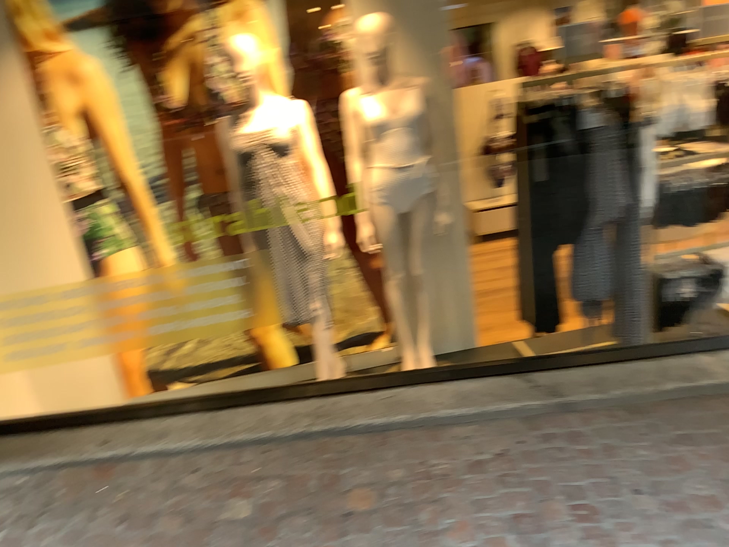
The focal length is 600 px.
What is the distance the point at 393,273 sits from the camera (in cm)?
317

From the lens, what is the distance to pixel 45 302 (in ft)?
8.14

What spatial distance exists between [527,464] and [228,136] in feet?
6.01

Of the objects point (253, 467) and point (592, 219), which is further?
point (592, 219)

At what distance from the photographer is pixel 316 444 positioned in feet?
7.84

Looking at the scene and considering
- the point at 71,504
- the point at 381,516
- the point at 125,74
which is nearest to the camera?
the point at 381,516

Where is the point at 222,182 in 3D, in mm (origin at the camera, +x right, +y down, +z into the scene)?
(-623, -419, 2764)

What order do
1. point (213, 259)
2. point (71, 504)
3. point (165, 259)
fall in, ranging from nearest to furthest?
point (71, 504), point (165, 259), point (213, 259)

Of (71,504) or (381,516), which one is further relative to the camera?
(71,504)

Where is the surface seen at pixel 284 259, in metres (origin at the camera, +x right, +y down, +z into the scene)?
(-0.36, -0.07, 2.93)

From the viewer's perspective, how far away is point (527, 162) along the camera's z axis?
2771 mm

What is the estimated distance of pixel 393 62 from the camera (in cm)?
294

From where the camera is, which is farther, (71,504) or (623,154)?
(623,154)

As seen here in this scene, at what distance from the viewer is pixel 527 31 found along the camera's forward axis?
2703mm

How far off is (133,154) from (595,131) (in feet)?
6.99

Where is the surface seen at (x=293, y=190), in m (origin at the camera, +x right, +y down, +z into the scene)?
(-0.31, -0.40, 2.90)

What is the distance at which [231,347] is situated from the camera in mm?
3246

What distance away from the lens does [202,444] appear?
7.85 feet

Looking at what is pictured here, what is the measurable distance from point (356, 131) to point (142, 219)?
104 centimetres

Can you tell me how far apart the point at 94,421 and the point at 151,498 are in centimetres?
53

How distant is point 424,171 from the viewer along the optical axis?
311 centimetres

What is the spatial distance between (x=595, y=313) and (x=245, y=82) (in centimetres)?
213

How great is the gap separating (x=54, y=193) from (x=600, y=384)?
8.81 feet
